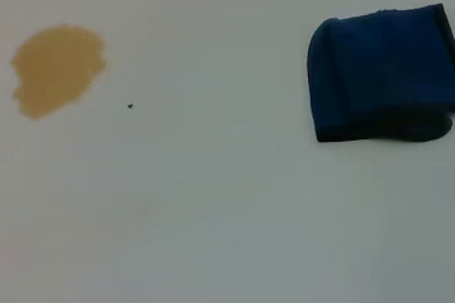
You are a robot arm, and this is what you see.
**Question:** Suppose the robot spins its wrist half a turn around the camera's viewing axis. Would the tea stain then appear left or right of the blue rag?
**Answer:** right

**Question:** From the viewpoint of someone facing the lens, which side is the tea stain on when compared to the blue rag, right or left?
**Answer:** right

